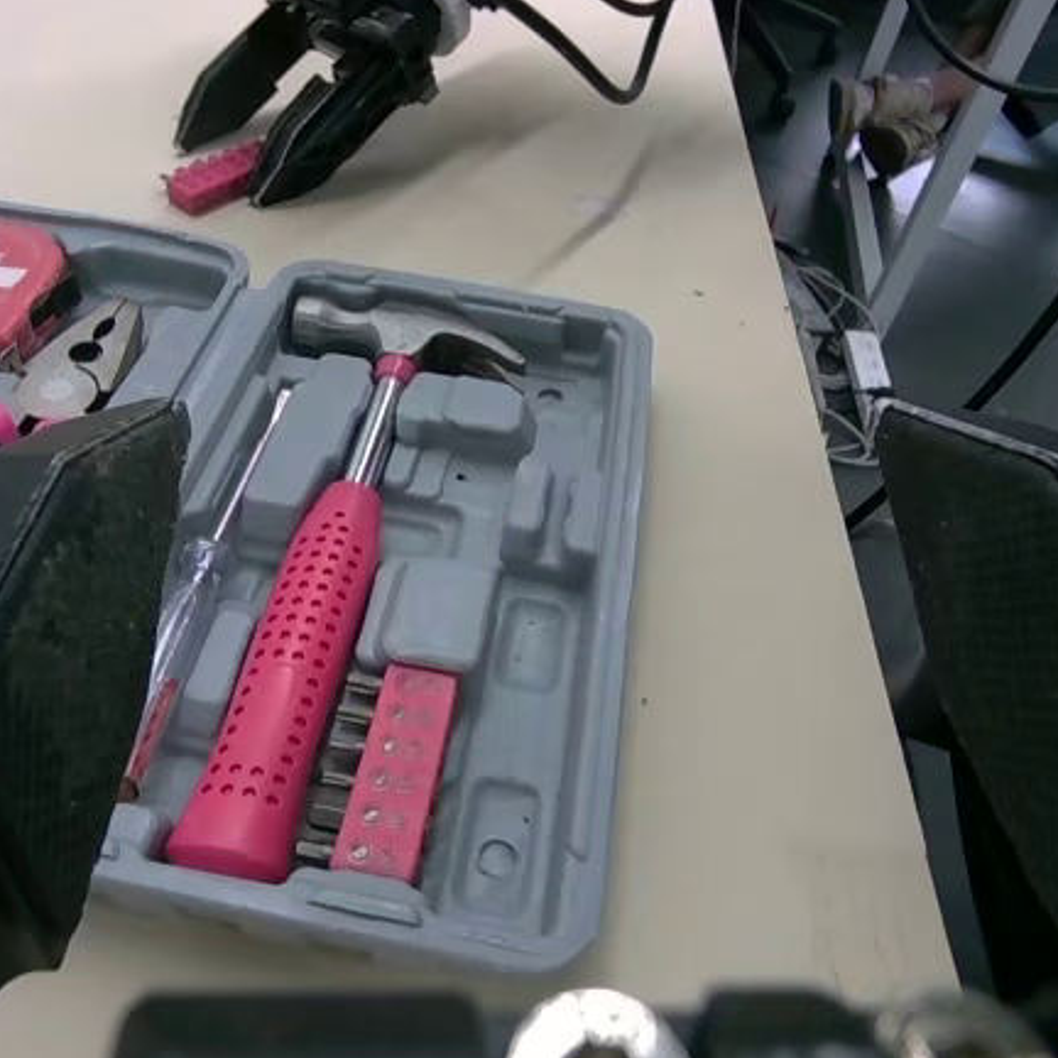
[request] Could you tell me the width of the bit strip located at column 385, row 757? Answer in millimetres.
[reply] 16 millimetres
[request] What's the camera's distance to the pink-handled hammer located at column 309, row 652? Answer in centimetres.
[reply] 20 centimetres
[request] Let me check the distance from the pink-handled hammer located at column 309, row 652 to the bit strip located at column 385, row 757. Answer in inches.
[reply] 1 inch
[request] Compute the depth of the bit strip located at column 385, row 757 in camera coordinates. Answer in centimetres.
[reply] 19 centimetres
